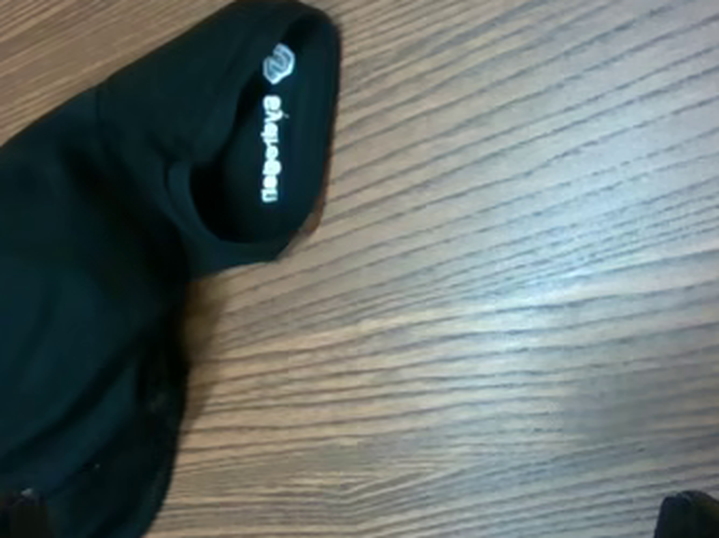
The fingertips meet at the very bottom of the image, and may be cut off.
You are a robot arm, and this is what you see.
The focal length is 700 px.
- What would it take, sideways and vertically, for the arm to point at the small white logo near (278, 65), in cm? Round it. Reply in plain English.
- For a straight-on approach to the small white logo near (278, 65), shift the end effector 4 centimeters to the left and 2 centimeters up.
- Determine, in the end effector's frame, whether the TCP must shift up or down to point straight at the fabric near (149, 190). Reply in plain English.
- For pointing at the fabric near (149, 190), the required vertical shift in the gripper's own frame is down.
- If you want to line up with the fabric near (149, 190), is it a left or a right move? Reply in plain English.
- Measured against the claw, the fabric near (149, 190) lies left.
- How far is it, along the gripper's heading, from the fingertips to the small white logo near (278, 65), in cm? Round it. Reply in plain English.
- Along the gripper's pointing direction, the small white logo near (278, 65) lies ahead of the fingertips by 27 centimeters.
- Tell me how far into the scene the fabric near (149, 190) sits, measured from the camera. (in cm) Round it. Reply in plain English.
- The fabric near (149, 190) is at a depth of 35 centimeters.
